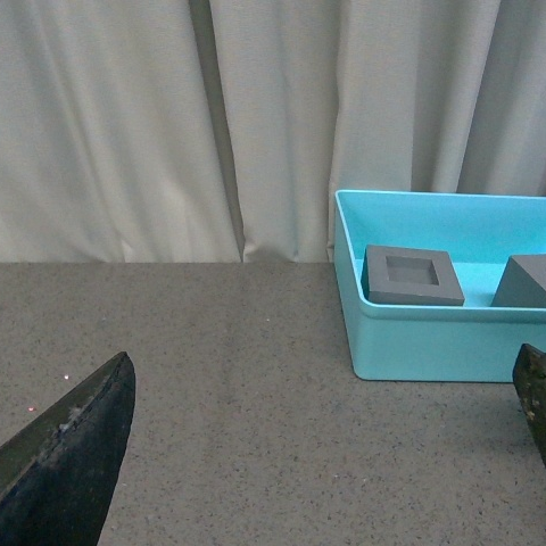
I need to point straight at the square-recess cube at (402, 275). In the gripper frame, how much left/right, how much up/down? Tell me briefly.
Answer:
The gripper should go 12.2 cm right and 16.6 cm down.
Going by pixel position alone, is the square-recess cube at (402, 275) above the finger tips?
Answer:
Yes.
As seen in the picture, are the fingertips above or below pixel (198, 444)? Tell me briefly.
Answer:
The fingertips appear above pixel (198, 444) in the picture.
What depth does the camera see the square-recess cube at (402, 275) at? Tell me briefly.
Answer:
The camera is 47.3 cm from the square-recess cube at (402, 275).
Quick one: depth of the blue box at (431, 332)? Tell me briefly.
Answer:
The camera is 40.3 cm from the blue box at (431, 332).
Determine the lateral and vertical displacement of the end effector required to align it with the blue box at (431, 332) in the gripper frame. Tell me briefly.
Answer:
You'd move 12.9 cm right and 17.5 cm down.
